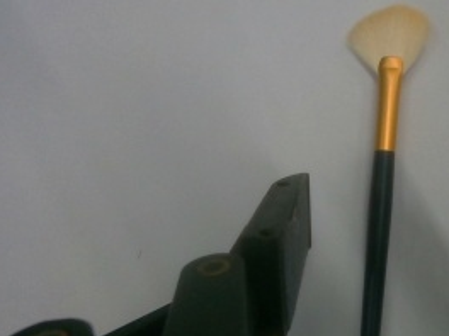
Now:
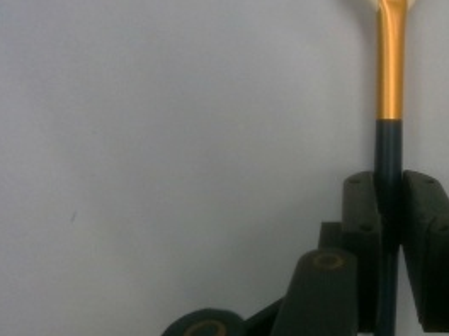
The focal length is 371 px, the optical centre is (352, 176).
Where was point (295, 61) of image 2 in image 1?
[321, 109]
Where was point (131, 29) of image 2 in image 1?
[197, 99]
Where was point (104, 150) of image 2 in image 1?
[175, 192]
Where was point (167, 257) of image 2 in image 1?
hidden
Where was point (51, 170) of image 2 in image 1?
[133, 212]
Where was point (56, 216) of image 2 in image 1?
[135, 250]
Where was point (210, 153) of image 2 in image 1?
[258, 186]
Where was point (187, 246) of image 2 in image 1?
hidden
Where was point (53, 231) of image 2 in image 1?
[132, 263]
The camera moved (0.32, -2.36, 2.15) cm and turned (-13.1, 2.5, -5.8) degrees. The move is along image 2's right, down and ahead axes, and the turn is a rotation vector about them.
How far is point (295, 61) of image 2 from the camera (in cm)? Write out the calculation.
In image 1: (321, 109)
Lens distortion: small
With the camera's turn undone = (321, 109) rotated by (13.1, -2.5, 5.8) degrees = (314, 12)
Disparity in y = 12 - 61 = -49 px
Pixels from centre = 12 - 176 = -164 px
Depth = (focal length * move down - pixels from centre * move ahead) / disparity = (371 * (-2.36) - (-164) * 2.15) / (-49) = (-875.56 - (-352.6)) / (-49) = -522.96 / (-49) = 10.7 cm
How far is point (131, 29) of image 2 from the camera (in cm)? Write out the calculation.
In image 1: (197, 99)
Lens distortion: small
With the camera's turn undone = (197, 99) rotated by (13.1, -2.5, 5.8) degrees = (177, -17)
Disparity in x = 177 - 131 = 46 px
Pixels from centre = 177 - 352 = -175 px
Depth = (focal length * move right - pixels from centre * move ahead) / disparity = (371 * 0.32 - (-175) * 2.15) / 46 = (118.72 - (-376.25)) / 46 = 494.97 / 46 = 10.8 cm
